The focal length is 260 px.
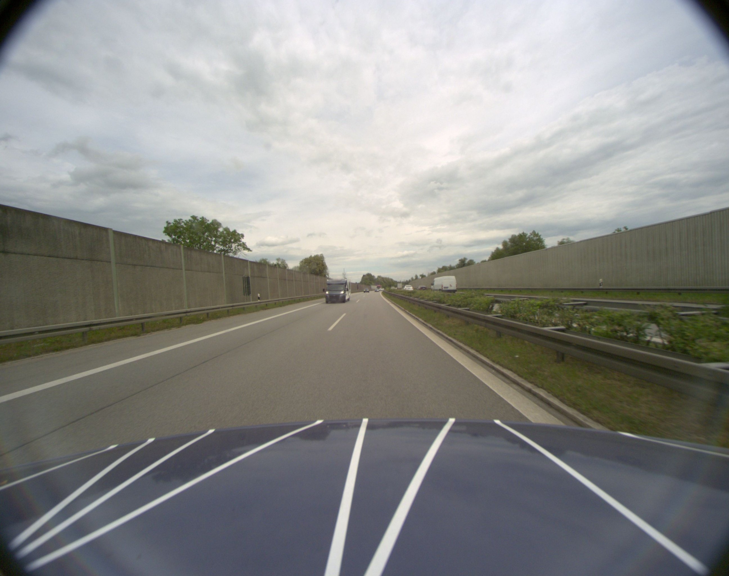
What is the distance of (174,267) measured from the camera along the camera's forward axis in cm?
1392

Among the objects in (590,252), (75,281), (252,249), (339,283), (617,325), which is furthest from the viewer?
(252,249)

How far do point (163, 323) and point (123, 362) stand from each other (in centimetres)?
622

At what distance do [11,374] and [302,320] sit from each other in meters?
9.07

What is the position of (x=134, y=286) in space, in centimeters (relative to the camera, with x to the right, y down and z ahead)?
(-1035, -20, 1143)

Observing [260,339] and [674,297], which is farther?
[674,297]

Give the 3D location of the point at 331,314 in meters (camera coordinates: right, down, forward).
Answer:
(-2.23, 1.48, 16.48)

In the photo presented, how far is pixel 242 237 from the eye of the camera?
47.5 m

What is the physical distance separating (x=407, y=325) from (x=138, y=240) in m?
12.8

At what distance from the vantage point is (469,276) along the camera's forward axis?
45914 millimetres

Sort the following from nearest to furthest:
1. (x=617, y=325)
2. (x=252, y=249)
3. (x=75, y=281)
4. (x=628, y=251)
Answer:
(x=617, y=325) < (x=75, y=281) < (x=628, y=251) < (x=252, y=249)

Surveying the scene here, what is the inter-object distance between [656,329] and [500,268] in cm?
3426

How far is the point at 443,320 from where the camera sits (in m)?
10.2

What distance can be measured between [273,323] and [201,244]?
108 feet

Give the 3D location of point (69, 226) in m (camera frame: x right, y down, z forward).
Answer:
(-10.54, -2.29, 9.10)

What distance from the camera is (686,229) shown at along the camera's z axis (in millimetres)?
13950

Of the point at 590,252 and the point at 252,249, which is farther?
the point at 252,249

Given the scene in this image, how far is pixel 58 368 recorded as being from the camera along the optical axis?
587 cm

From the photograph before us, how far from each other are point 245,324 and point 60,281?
20.4ft

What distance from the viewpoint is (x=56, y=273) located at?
8656mm

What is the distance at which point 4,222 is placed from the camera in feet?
24.5

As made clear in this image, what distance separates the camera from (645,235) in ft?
52.6

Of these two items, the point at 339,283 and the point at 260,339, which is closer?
the point at 260,339
